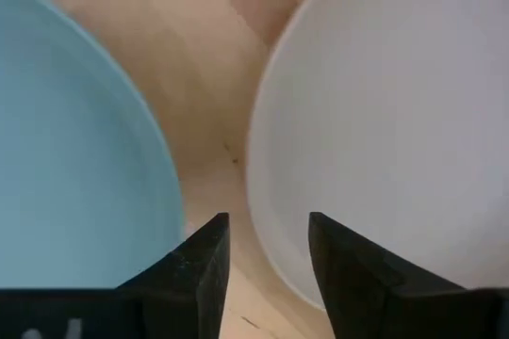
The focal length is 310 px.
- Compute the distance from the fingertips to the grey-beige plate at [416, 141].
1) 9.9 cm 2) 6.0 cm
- 1
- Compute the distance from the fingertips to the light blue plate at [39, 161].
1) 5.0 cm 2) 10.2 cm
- 2
